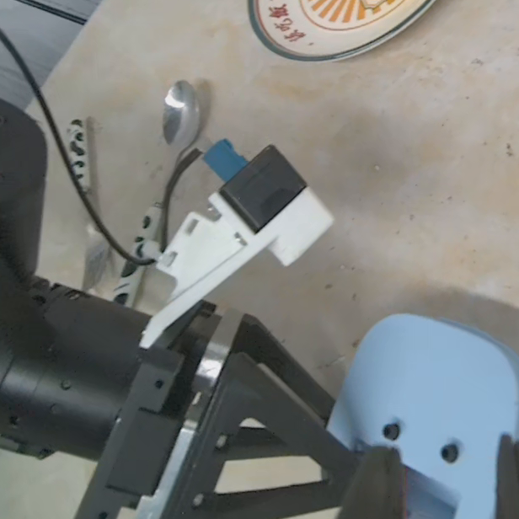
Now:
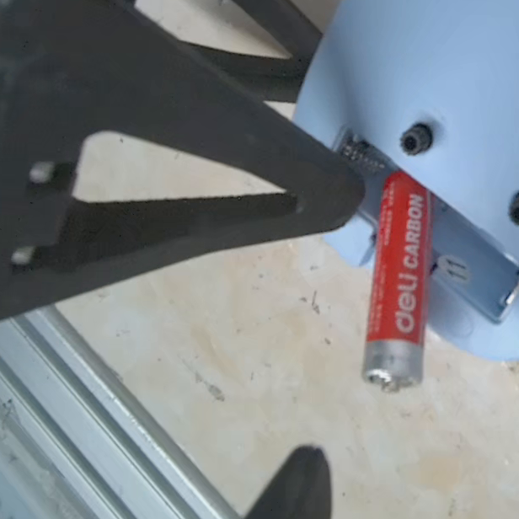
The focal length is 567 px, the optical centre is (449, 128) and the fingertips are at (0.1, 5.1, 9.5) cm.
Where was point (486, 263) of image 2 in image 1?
[439, 510]
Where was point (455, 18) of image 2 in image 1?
[403, 362]
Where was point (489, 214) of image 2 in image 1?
[433, 464]
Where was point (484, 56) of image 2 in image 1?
[419, 377]
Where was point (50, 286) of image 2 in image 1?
out of view
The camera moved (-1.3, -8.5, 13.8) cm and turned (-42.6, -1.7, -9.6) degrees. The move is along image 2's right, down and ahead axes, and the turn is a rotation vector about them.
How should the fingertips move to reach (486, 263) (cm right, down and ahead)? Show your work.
In image 1: (439, 510)
Lens distortion: small, but non-square pixels can throw off triangulation
Estimated depth ≈ 13.9 cm
Right of the camera ≈ 0.9 cm
Down from the camera ≈ 3.1 cm
From the fingertips = (right, down, depth) - fingertips = (0.9, 3.1, 13.9) - (0.1, 5.1, 9.5) = (0.8, -2.0, 4.4) cm
Between the fingers? no
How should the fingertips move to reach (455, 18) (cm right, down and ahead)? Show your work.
In image 1: (403, 362)
Lens distortion: small, but non-square pixels can throw off triangulation
Estimated depth ≈ 12.8 cm
Right of the camera ≈ 0.1 cm
Down from the camera ≈ -2.3 cm
From the fingertips = (right, down, depth) - fingertips = (0.1, -2.3, 12.8) - (0.1, 5.1, 9.5) = (0.0, -7.4, 3.3) cm
Between the fingers? no
